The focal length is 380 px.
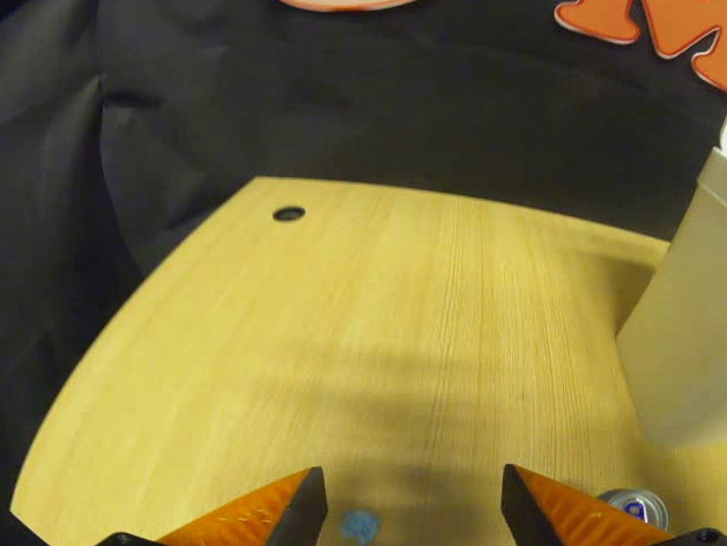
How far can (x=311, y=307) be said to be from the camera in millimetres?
352

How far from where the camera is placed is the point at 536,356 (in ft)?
0.99

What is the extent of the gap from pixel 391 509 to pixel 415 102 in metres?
0.48

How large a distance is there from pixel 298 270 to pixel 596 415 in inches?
13.21

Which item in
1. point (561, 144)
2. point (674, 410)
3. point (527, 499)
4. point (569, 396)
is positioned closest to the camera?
point (527, 499)

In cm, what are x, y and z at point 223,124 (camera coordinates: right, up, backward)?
(-20.9, 25.0, -47.8)

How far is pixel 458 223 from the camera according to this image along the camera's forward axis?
1.559 feet

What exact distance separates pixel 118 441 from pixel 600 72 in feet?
2.14

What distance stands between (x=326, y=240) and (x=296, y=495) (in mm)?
350

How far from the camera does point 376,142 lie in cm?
47.5

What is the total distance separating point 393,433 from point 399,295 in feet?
0.53

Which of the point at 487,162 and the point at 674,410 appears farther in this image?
the point at 487,162

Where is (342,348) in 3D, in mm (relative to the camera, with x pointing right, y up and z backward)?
(-19, -73, -311)

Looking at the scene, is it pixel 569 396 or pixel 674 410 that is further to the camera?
pixel 569 396

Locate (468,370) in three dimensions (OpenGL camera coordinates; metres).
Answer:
(0.088, -0.093, -0.291)

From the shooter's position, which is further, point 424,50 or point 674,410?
point 424,50

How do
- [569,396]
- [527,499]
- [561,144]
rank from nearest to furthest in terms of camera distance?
1. [527,499]
2. [569,396]
3. [561,144]

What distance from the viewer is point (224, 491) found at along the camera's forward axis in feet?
0.67

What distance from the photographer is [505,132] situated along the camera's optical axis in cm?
41.9

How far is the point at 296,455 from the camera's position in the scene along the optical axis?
0.23 metres

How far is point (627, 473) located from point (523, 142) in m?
0.44

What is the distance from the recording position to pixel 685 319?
0.20 meters

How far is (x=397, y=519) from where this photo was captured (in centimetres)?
19.0
